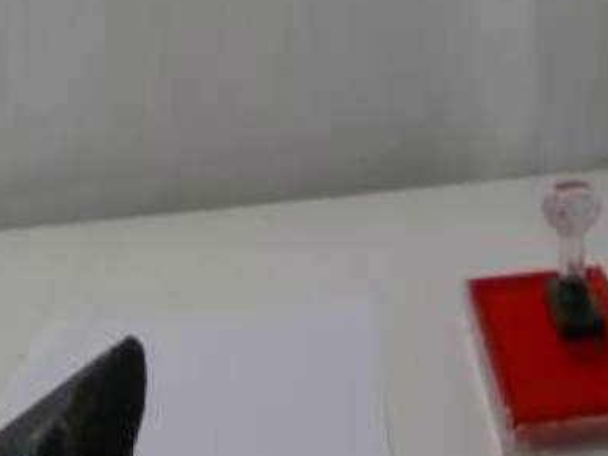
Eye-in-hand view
Find the stamp and give the pixel.

x=572, y=268

